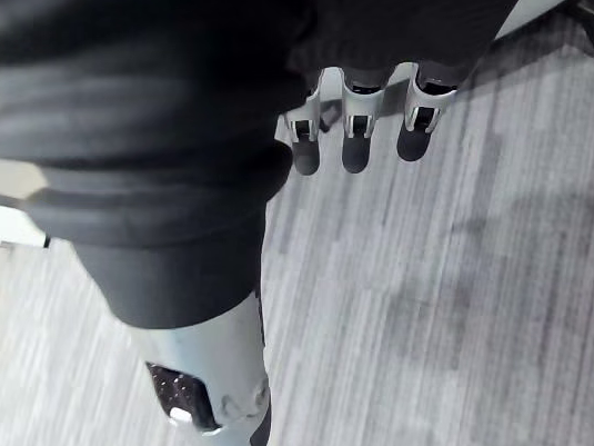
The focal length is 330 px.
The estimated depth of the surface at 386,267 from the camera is 68.3cm.
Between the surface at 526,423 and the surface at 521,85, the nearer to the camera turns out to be the surface at 526,423.
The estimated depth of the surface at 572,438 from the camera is 41.3cm.
